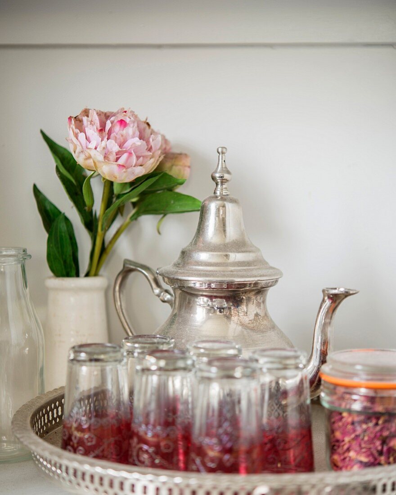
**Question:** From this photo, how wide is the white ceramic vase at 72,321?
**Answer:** Approximately 62 mm

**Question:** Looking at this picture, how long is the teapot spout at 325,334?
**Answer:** Approximately 95 mm

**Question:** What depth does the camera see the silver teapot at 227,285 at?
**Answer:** Approximately 720 mm

